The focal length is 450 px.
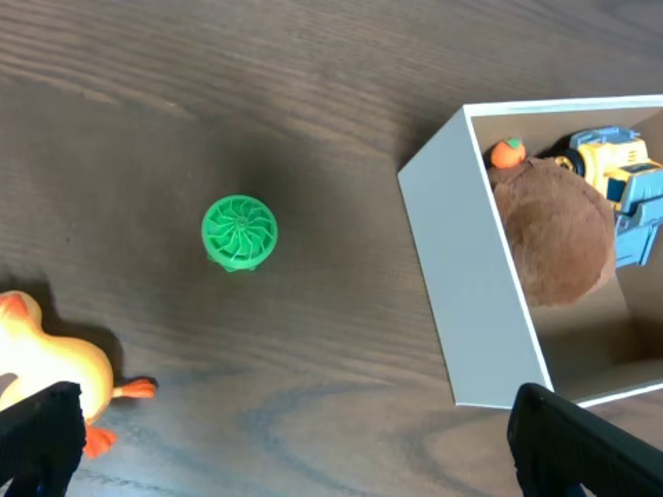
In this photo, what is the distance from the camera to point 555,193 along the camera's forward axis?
13.26 inches

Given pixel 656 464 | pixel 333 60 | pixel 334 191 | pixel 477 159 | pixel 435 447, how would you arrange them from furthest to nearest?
pixel 333 60 → pixel 334 191 → pixel 435 447 → pixel 477 159 → pixel 656 464

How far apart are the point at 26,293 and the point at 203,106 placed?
0.187m

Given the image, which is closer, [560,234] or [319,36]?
[560,234]

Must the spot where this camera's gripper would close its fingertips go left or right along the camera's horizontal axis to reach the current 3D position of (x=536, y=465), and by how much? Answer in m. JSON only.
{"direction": "right", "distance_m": 0.050}

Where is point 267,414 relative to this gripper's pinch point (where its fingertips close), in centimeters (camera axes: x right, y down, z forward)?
(-3.4, 7.8, 20.3)

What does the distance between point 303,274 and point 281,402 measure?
9.2cm

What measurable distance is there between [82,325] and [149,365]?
5.2cm

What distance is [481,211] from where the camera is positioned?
27.9 centimetres

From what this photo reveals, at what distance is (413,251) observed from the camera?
1.196 ft

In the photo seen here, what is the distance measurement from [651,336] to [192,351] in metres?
0.367

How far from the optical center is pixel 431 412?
33.2 cm

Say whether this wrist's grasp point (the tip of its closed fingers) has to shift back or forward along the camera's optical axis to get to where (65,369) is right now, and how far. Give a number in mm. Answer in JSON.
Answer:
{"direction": "forward", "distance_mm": 143}

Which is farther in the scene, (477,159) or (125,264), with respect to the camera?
(125,264)

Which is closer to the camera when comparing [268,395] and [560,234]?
[268,395]

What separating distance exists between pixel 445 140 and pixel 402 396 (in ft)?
0.598

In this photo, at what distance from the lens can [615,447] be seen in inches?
2.83

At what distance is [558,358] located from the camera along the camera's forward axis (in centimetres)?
37.2

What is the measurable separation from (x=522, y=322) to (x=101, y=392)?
241 millimetres

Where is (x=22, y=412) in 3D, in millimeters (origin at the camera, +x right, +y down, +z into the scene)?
(-54, 29, 73)

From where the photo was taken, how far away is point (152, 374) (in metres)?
0.284

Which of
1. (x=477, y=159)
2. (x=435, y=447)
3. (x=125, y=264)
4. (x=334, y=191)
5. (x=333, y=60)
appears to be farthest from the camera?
(x=333, y=60)

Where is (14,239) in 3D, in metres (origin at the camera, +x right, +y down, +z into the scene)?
(-0.213, -0.006, 0.282)

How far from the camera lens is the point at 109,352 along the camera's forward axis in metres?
0.280

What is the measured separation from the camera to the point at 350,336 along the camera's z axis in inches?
12.98

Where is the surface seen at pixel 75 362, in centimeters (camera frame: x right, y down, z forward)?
(-14.6, 6.5, 24.2)

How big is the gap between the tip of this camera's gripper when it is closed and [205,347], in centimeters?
22.0
